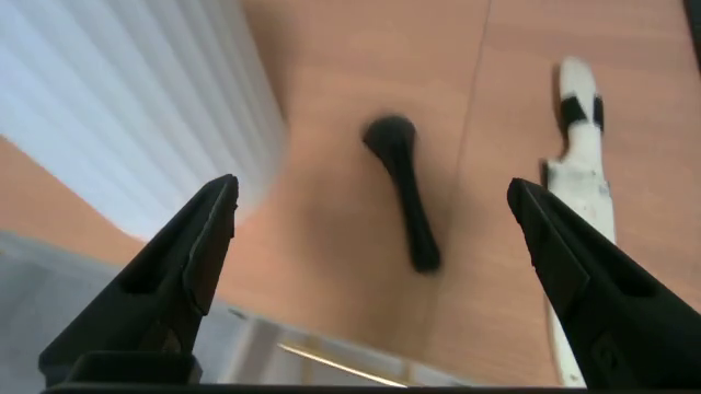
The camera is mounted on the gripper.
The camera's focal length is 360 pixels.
camera proximity the spot at pixel (x=142, y=207) vs the spot at pixel (x=564, y=139) - The spot at pixel (x=142, y=207)
the spot at pixel (x=400, y=55) depth estimate - 15 inches
distance from camera to the spot at pixel (x=519, y=142) - 12 inches
the spot at pixel (x=165, y=46)/the spot at pixel (x=305, y=167) farther from lens - The spot at pixel (x=305, y=167)
spatial distance the spot at pixel (x=142, y=207) to the spot at pixel (x=305, y=167) - 5 inches
the spot at pixel (x=34, y=292) range from camera - 41 inches
3D dist the spot at pixel (x=400, y=55) to the spot at pixel (x=564, y=139) - 7 inches
